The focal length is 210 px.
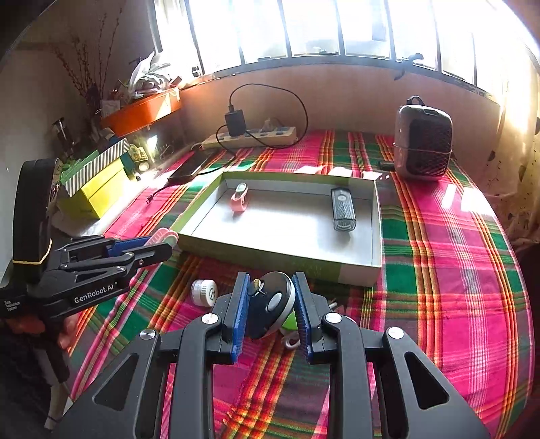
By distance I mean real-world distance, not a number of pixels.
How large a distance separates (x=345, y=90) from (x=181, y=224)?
0.50m

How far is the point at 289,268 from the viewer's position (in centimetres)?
20.5

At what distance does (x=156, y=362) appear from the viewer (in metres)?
0.06

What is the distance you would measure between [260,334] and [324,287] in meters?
0.11

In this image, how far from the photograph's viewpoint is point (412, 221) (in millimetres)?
236

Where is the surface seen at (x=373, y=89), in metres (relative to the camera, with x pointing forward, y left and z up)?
(0.400, -0.271, 0.355)

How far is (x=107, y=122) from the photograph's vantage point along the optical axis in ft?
1.47

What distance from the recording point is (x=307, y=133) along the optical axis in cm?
52.6

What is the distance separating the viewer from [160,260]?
177 millimetres

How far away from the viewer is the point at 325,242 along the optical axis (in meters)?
0.24

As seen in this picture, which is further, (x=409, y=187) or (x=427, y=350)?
(x=409, y=187)

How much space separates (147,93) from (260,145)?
35.6cm

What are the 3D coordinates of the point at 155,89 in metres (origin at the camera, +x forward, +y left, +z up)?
(0.408, 0.306, 0.370)

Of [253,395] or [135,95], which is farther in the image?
[135,95]

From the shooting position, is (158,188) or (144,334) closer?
(144,334)

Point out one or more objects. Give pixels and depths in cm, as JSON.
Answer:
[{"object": "box", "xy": [357, 273], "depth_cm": 17.4}, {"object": "black disc", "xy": [270, 309], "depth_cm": 10.2}]

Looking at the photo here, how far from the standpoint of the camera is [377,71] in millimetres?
361

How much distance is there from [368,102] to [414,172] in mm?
277
